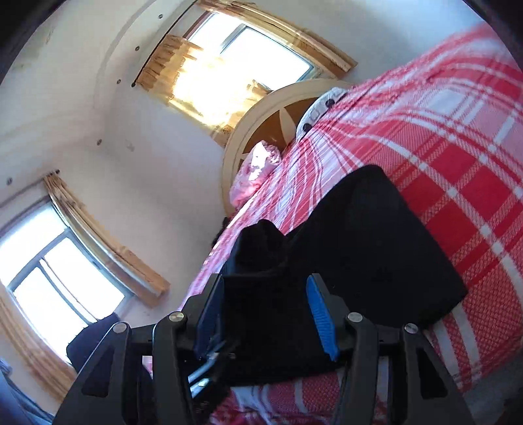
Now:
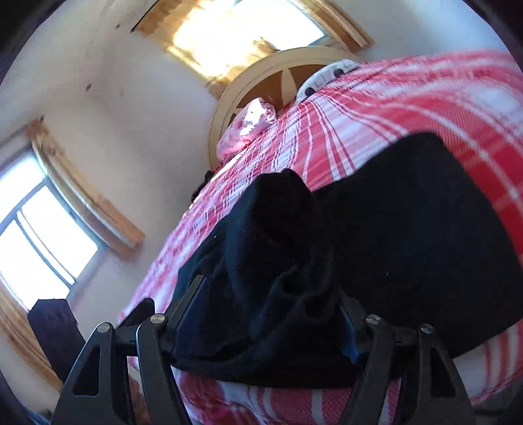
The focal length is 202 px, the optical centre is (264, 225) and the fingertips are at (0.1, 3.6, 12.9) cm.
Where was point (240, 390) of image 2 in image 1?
[247, 392]
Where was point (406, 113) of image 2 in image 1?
[368, 143]
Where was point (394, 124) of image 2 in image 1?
[357, 158]
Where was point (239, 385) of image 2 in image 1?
[246, 387]
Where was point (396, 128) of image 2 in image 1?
[356, 163]
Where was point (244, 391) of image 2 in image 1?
[249, 392]
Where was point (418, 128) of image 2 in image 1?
[370, 160]
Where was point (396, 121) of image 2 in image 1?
[359, 154]
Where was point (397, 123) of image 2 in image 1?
[359, 157]
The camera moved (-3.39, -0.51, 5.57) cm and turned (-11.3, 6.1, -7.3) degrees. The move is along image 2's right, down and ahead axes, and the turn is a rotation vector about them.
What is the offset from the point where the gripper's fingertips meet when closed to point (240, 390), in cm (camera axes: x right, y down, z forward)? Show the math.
In image 1: (247, 392)
Lens distortion: large, but it mostly cancels out here
Without the rotation = (247, 392) rotated by (11.3, -6.1, 7.3) degrees = (212, 332)
Parallax in y = 332 - 390 = -58 px
Pixels from centre = 332 - 225 = 107 px
Depth = (focal length · move down - pixels from centre · move ahead) / parallax = (202 · (-0.51) - 107 · 5.57) / (-58) = (-103.02 - 595.99) / (-58) = -699.01 / (-58) = 12.1 cm
Right of the camera ≈ -1.9 cm
Down from the camera ≈ 13.3 cm
Offset = (right, down, depth) - fingertips = (-1.9, 13.3, 12.1) - (0.1, 3.6, 12.9) = (-2.0, 9.7, -0.8) cm
If I closed now, would that point be between the fingertips? no
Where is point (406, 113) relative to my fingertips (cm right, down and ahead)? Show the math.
In image 1: (368, 143)
Lens distortion: too large to triangulate
Estimated depth ≈ 17.8 cm
Right of the camera ≈ 18.0 cm
Down from the camera ≈ -14.2 cm
Offset = (right, down, depth) - fingertips = (18.0, -14.2, 17.8) - (0.1, 3.6, 12.9) = (17.9, -17.8, 4.9) cm
If I closed now, would that point be between the fingertips? no
